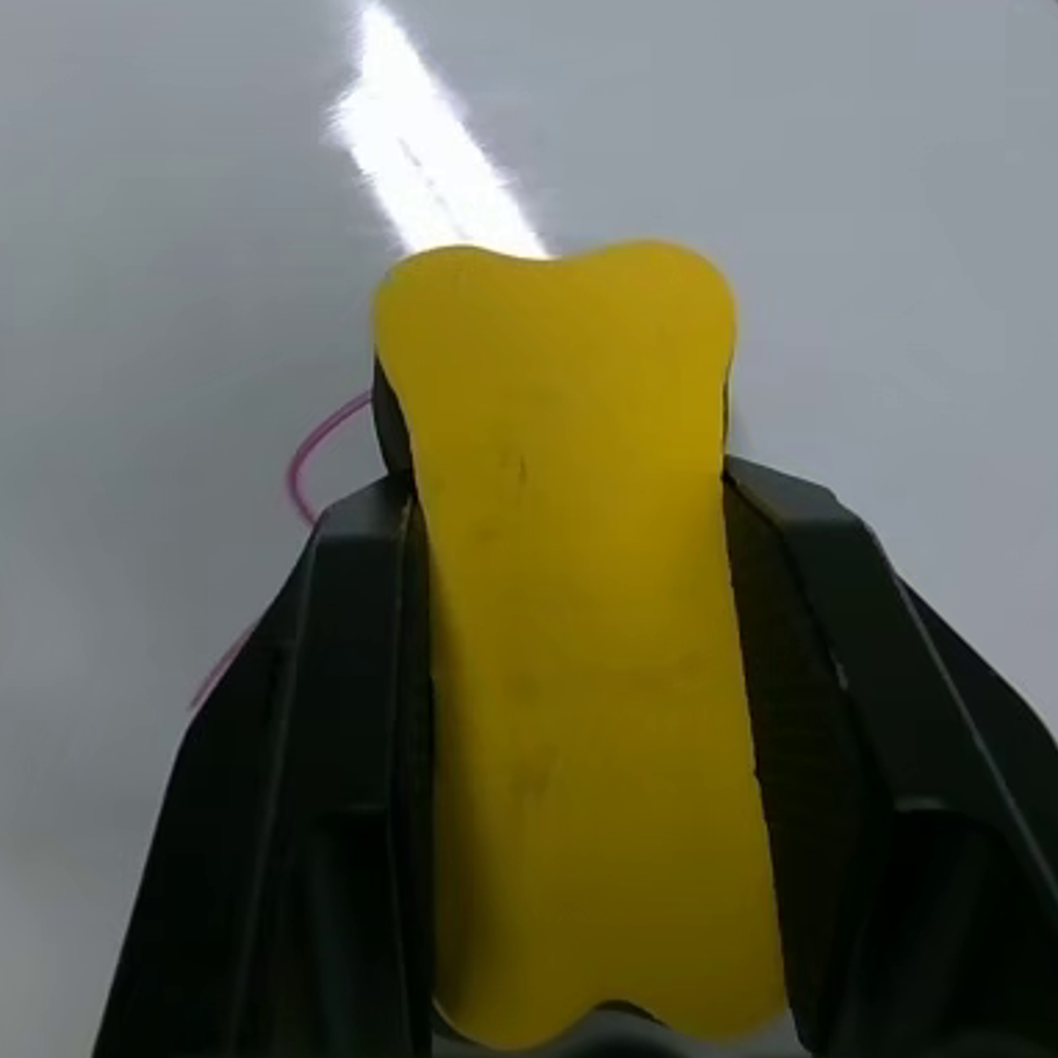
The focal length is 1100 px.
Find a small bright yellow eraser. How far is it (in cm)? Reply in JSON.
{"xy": [558, 383], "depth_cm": 9.7}
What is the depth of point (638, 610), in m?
0.088
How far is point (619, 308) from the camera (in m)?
0.102
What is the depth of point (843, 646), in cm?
6.9
